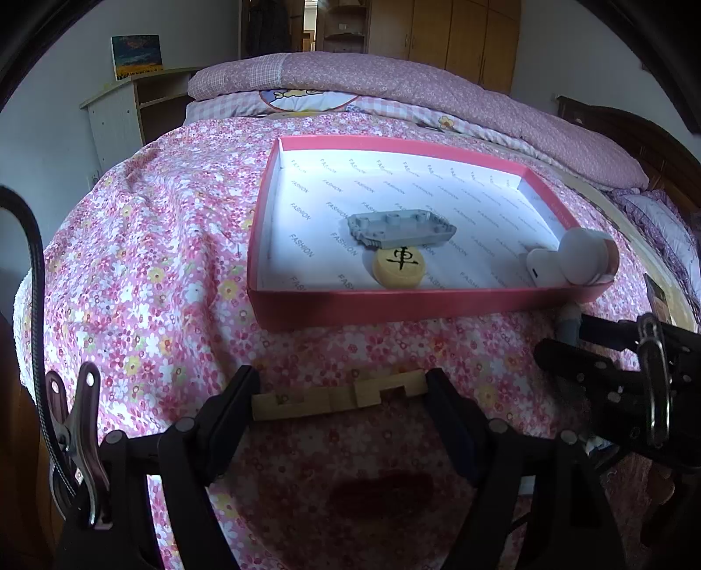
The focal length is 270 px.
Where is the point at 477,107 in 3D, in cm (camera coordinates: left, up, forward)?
(-41.1, 56.8, 56.4)

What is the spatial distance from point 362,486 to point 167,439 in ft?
0.253

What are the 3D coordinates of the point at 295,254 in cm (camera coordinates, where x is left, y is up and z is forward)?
(2.6, 2.8, 16.1)

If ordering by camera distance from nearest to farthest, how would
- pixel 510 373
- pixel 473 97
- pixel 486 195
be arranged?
pixel 510 373
pixel 486 195
pixel 473 97

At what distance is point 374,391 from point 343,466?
0.119 ft

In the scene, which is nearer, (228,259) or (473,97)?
(228,259)

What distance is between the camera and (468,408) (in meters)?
0.080

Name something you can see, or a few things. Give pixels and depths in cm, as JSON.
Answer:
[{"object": "pale notched wooden block", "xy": [338, 397], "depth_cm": 10.7}]

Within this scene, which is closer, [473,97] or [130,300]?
[130,300]

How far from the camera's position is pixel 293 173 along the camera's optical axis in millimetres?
216

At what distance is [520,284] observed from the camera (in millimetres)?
163

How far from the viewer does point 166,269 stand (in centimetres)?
14.9

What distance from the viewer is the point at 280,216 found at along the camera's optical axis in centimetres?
18.1

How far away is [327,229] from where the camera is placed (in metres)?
0.175

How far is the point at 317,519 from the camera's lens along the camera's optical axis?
0.084 m

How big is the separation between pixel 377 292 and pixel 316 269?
0.053 metres

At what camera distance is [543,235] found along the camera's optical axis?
202 mm

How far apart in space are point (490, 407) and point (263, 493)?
4.57 inches
